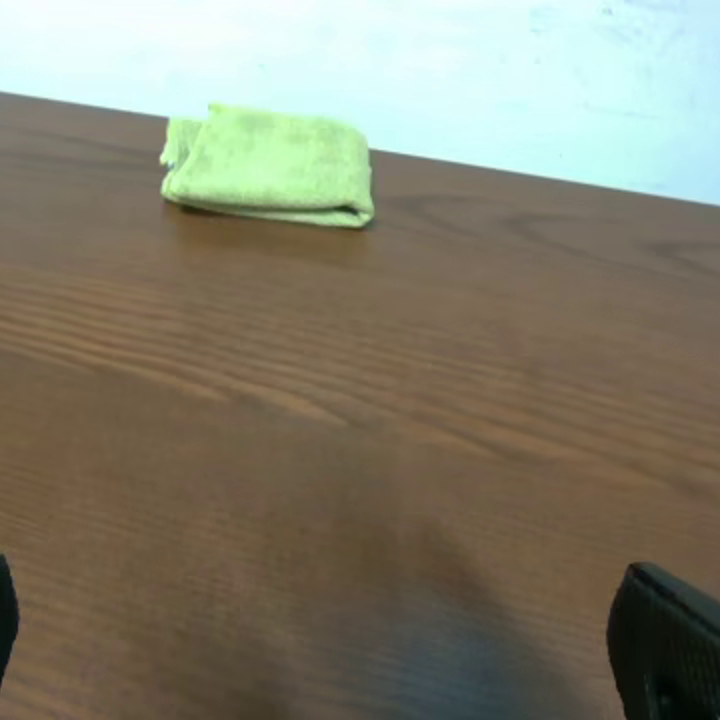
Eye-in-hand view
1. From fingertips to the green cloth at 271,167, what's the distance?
16in.
